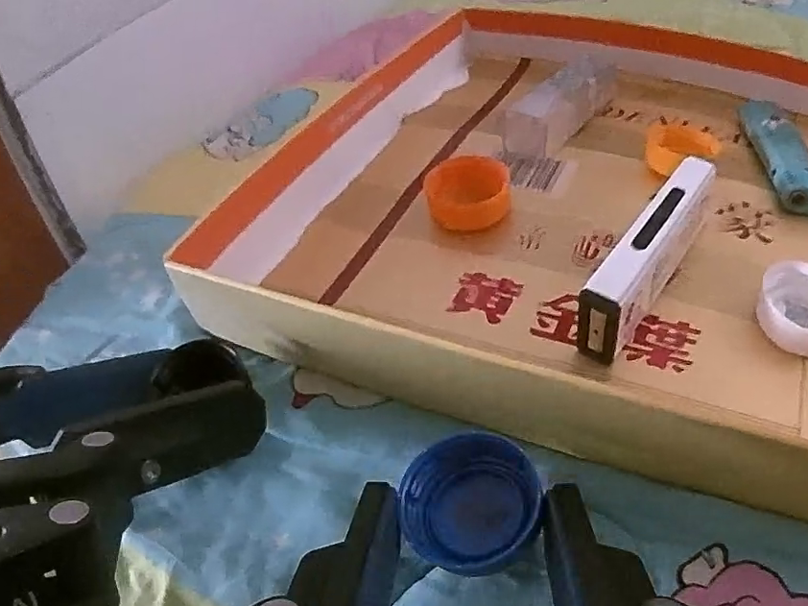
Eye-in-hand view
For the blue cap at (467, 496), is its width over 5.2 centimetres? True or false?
False
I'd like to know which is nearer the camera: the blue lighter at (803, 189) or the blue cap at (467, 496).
The blue cap
